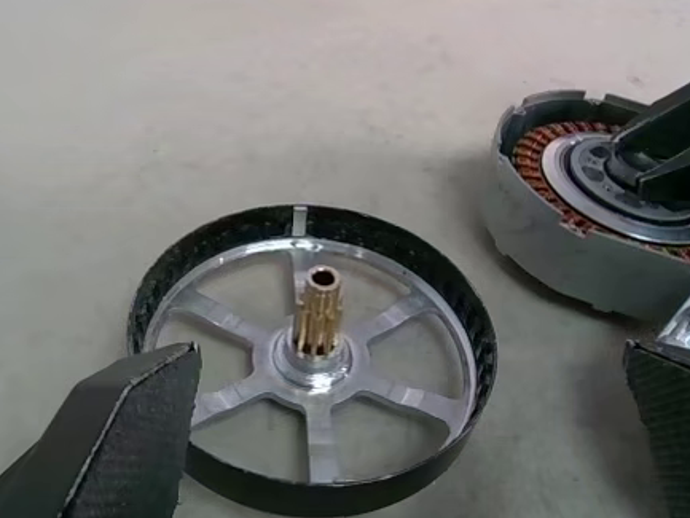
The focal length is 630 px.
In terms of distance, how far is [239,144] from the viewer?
0.228 m

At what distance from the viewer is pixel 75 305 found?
0.164m

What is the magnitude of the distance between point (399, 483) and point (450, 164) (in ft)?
0.454

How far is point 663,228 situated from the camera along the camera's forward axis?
0.599ft

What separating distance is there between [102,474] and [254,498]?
0.218ft

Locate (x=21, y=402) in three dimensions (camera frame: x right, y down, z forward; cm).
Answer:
(-7.4, 3.3, 14.1)

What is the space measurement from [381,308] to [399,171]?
6.8cm

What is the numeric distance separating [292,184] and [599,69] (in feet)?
0.618

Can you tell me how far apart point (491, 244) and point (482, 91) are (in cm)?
10.2

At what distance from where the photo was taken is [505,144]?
0.679 feet

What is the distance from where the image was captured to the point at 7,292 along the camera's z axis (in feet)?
0.539

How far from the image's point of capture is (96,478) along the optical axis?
6.3cm

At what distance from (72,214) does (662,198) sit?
176 mm

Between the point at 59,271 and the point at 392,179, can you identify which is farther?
the point at 392,179

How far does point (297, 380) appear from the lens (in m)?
0.152

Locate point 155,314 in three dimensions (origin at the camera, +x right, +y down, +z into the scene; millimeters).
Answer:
(-48, 14, 161)

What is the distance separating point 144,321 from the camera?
154 millimetres

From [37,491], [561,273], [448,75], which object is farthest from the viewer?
[448,75]

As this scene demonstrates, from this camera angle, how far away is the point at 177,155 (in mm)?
219

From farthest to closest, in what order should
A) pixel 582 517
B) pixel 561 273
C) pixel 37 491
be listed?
pixel 561 273 → pixel 582 517 → pixel 37 491

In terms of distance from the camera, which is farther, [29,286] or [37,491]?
[29,286]

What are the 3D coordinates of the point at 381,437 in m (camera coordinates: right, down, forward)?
(0.009, 0.043, 0.149)

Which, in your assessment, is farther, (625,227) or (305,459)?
(625,227)
